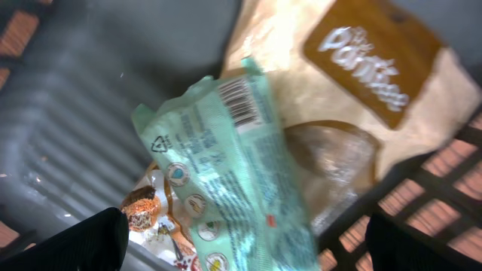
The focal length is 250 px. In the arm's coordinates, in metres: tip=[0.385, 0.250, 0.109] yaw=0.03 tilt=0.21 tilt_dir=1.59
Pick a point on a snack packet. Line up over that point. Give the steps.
Snack packet: pixel (212, 135)
Going straight down, the gripper lands at: (239, 194)
Error right in the image: about -0.014 m
Error up in the image: about 0.027 m
Image right, in the arm's axes = (cos(yaw), sin(yaw)) = (cos(0.03), sin(0.03)) = (1.000, 0.030)
Image up, in the arm's axes = (-sin(yaw), cos(yaw)) = (-0.030, 1.000)
Move = error right * image right + error up * image up = -0.014 * (1.000, 0.030) + 0.027 * (-0.030, 1.000) = (-0.015, 0.027) m
Target = tip + move = (0.385, 0.250) + (-0.015, 0.027) = (0.370, 0.277) m
Distance to move = sqrt((-0.015)^2 + 0.027^2) = 0.031 m
Lined up before the move (within 0.02 m)? 0.031 >= 0.02, so no
